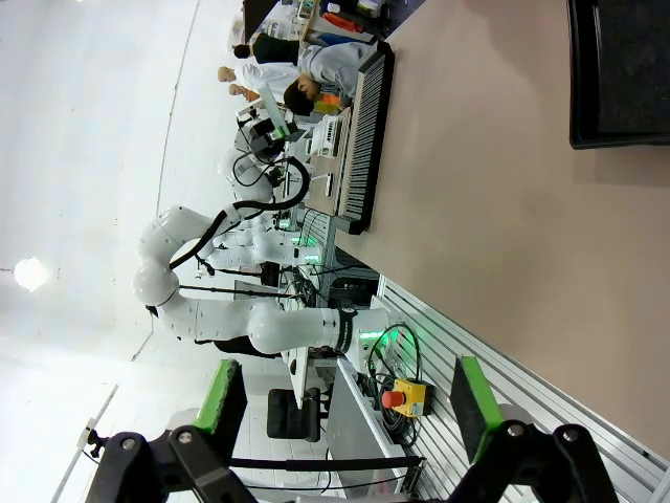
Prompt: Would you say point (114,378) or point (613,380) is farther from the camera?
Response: point (114,378)

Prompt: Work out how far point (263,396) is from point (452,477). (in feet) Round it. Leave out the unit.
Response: 13

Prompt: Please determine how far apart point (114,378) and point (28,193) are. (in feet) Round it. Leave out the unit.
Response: 10

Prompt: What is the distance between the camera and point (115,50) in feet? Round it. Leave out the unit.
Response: 13

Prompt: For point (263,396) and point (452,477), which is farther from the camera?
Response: point (263,396)

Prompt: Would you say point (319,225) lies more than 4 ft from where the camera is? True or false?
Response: True.

